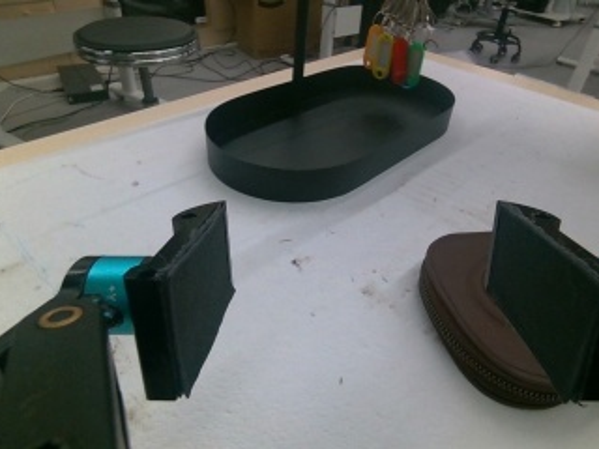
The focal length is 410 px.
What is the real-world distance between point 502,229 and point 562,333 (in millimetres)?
35

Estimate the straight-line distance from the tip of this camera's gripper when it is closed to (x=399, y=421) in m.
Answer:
0.118

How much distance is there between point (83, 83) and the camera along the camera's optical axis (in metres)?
2.003

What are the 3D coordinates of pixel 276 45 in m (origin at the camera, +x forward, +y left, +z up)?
(2.620, 0.146, 1.150)

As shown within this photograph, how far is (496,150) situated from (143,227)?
0.342 meters

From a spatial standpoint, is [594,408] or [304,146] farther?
[304,146]

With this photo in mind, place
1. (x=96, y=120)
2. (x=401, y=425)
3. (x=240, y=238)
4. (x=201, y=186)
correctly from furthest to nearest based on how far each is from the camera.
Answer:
(x=96, y=120)
(x=201, y=186)
(x=240, y=238)
(x=401, y=425)

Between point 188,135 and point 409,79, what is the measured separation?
247 millimetres

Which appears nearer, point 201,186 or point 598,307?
point 598,307

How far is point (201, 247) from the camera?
8.7 cm

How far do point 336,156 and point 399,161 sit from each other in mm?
60

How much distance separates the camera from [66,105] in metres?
1.941

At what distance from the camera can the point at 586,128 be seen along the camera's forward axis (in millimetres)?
461

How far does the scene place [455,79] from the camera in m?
0.572

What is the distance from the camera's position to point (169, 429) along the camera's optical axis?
184 mm

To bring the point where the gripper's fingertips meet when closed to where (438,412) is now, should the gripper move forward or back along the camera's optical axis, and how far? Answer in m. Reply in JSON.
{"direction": "forward", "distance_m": 0.079}

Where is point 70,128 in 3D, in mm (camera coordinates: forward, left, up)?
(1770, 966, 408)

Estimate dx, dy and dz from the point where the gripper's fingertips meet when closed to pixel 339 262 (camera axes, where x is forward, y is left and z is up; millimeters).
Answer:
(158, -11, -18)

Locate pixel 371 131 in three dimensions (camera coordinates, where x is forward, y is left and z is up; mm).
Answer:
(427, -77, 98)

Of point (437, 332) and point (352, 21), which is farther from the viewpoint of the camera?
point (352, 21)

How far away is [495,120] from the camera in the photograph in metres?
0.465

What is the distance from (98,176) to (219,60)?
2.418 metres

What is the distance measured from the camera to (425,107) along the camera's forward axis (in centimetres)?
47.2

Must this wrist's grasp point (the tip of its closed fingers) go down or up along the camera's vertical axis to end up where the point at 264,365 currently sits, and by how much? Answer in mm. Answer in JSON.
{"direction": "down", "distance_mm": 65}

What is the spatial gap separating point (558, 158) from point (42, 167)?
0.484 metres

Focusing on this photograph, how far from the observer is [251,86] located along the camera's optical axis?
1.806 feet

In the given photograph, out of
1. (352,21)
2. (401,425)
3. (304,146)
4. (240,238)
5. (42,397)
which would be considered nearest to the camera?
(42,397)
